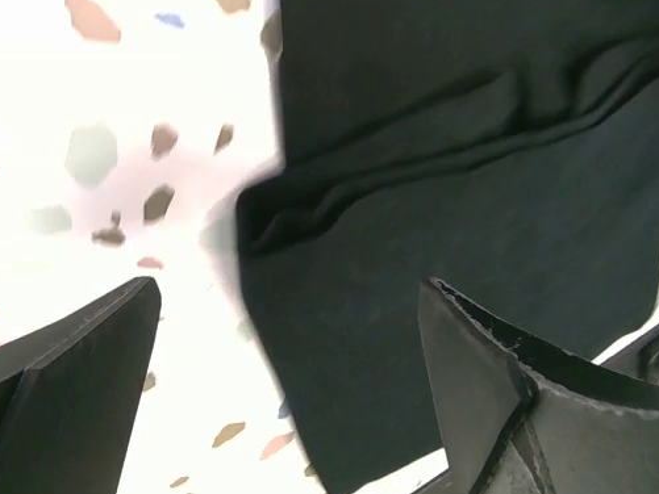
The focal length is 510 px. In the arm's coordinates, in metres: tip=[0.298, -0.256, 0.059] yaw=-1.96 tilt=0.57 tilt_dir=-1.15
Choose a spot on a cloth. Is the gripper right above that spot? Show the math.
Cloth: at (495, 46)
Spot straight below the gripper: (239, 221)
Offset right in the image ≈ 0.105 m
Offset up in the image ≈ 0.056 m
Image right, in the arm's axes = (cos(yaw), sin(yaw)) = (cos(-1.96), sin(-1.96)) = (-0.379, -0.925)
Image up, in the arm's axes = (-sin(yaw), cos(yaw)) = (0.925, -0.379)
Move = offset right × image right + offset up × image up = 0.105 × (-0.379, -0.925) + 0.056 × (0.925, -0.379) = (0.012, -0.118) m
Target = tip + move = (0.298, -0.256) + (0.012, -0.118) = (0.310, -0.374) m
Length of the move = √(0.012² + (-0.118)²) = 0.119 m
Lined up (within 0.02 m)? 0.119 ≥ 0.02, so no
